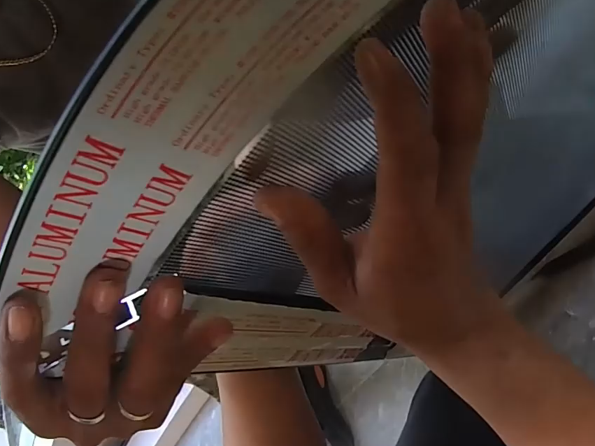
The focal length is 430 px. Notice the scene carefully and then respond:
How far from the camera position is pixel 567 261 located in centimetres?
57.5

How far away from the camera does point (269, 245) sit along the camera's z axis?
189 millimetres

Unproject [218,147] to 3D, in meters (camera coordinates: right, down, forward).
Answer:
(-0.027, -0.026, 0.143)

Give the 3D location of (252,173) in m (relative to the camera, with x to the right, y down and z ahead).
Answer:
(-0.018, -0.020, 0.171)

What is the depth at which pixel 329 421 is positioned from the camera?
717mm

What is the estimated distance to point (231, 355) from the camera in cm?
24.8

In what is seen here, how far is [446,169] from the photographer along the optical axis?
0.516ft

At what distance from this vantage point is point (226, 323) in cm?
18.2

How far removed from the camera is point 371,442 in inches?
27.77

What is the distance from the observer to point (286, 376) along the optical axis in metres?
0.33

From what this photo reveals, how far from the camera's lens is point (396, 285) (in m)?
0.17
